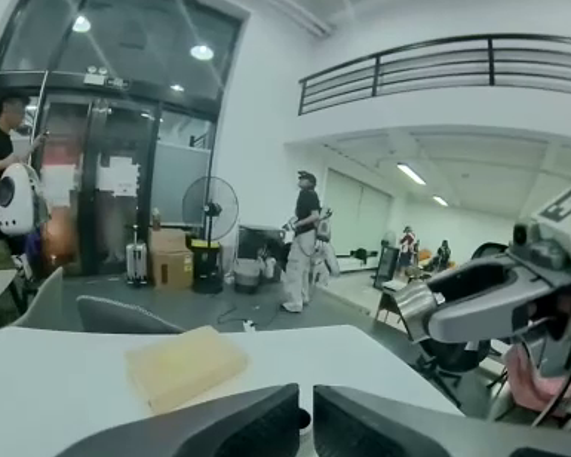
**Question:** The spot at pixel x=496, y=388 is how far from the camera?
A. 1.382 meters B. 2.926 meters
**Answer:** A

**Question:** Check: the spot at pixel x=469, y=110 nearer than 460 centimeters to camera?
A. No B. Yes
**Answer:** B

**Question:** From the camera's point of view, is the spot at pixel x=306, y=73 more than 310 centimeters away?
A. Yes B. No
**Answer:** A

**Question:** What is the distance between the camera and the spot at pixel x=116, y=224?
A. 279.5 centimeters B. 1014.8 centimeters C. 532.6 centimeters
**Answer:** A

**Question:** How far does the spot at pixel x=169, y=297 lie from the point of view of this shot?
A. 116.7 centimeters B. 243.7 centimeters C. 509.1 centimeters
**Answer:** B

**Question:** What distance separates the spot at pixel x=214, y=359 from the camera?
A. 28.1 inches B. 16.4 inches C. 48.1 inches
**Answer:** B

